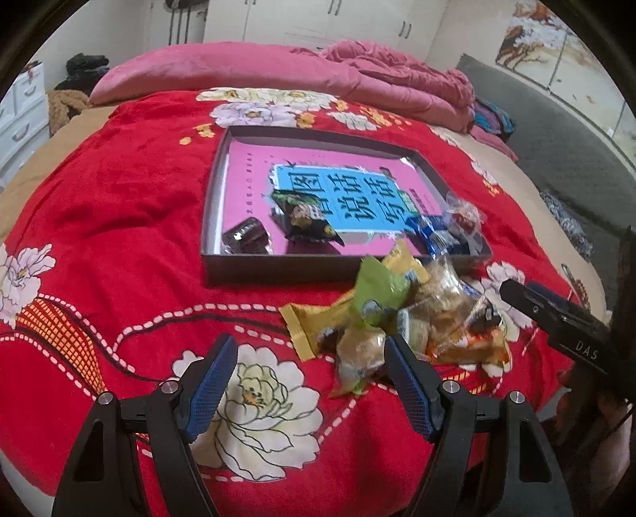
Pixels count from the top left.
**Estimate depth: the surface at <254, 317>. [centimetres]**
Its depth is about 16.4 cm.

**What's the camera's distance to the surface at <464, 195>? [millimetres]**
That's 341 mm.

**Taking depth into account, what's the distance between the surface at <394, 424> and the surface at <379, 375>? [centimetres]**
About 3.9 cm, straight-line.

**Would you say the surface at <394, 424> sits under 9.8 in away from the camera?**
yes

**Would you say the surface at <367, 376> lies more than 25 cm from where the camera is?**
no

